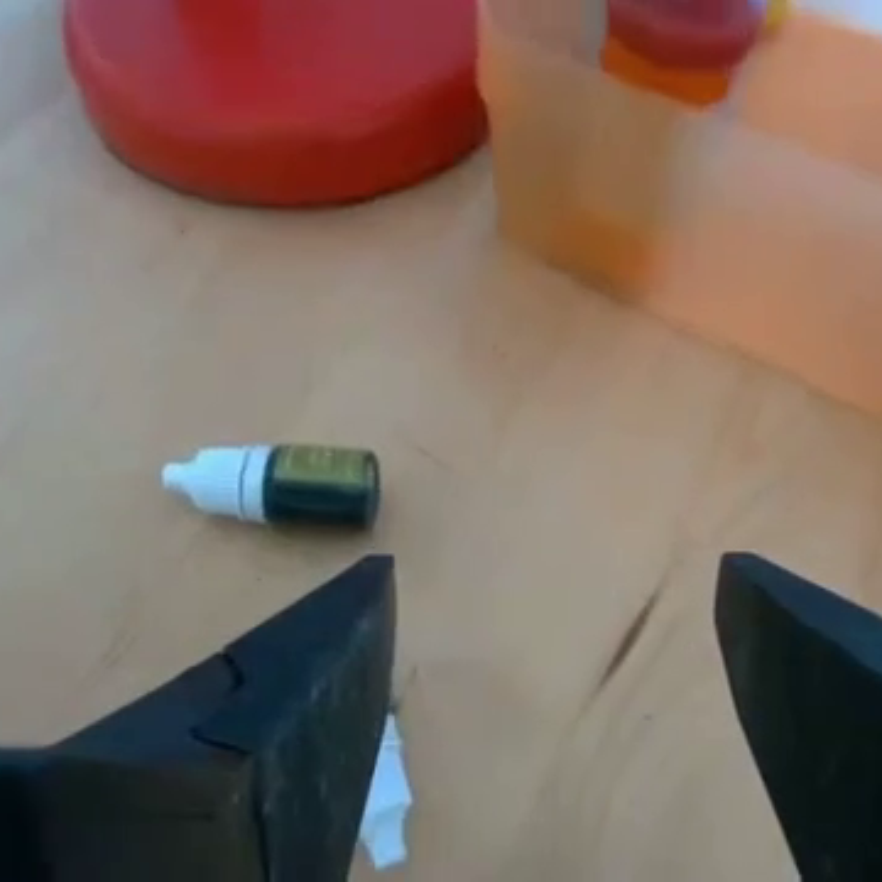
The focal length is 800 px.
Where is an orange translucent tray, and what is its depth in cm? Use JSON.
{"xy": [792, 219], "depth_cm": 18.4}
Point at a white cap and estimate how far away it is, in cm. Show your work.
Pixel: (216, 478)
Edge pixels: (216, 449), (216, 513)
Size in pixels = 513 - 449 = 64 px
True size: about 1.4 cm
Distance = focal length * true size / size in pixels = 800 * 1.4 / 64 = 17.5 cm
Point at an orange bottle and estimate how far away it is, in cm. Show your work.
Pixel: (679, 40)
Edge pixels: (603, 52), (748, 52)
Size in pixels = 748 - 603 = 145 px
True size: about 3.6 cm
Distance = focal length * true size / size in pixels = 800 * 3.6 / 145 = 19.9 cm
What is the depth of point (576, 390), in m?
0.213
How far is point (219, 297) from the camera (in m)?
0.223
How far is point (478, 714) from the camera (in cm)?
16.6
